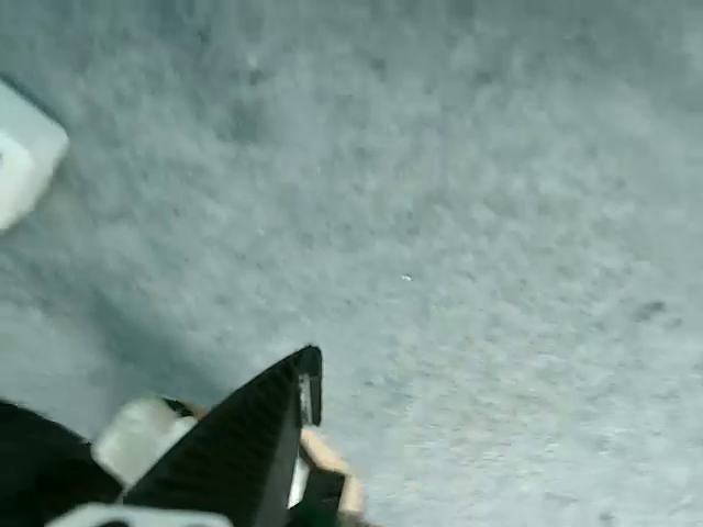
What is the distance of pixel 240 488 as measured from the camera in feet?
0.27

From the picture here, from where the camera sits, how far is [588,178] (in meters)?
0.15

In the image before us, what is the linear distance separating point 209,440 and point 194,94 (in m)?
0.10

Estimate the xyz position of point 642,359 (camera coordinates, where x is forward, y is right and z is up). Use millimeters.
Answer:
(187, 104, -36)

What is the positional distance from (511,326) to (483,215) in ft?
0.17

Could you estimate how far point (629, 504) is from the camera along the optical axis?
24.1cm

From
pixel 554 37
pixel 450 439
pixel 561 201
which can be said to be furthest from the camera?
pixel 450 439

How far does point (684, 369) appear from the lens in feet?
0.61

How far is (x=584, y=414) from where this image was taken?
210 mm

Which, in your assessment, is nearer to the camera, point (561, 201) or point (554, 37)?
point (554, 37)

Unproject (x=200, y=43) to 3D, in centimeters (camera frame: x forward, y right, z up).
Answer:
(13.8, -4.5, 6.1)

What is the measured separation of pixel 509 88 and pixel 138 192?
12.6 cm

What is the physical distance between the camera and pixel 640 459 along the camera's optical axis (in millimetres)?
221

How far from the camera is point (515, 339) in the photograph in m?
0.19

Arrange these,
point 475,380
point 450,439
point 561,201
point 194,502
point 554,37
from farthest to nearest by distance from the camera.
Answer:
1. point 450,439
2. point 475,380
3. point 561,201
4. point 554,37
5. point 194,502

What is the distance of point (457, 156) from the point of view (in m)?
0.15

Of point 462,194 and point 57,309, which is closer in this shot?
point 462,194

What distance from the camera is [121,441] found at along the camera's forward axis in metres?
0.24

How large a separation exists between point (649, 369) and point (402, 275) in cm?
10.2

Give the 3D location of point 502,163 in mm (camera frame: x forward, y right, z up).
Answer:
(147, 41, 30)

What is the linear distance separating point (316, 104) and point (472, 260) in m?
0.07

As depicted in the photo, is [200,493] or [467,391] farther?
[467,391]

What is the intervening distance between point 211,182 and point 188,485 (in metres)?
0.11
